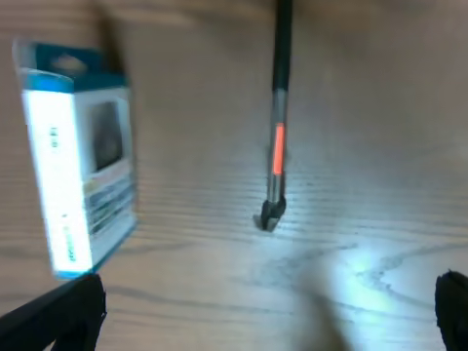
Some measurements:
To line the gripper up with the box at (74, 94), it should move 117 mm to the left and 35 mm up.
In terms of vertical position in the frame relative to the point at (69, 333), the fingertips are further up.
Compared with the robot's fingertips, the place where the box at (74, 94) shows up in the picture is higher.
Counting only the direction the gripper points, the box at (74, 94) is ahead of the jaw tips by 112 mm.
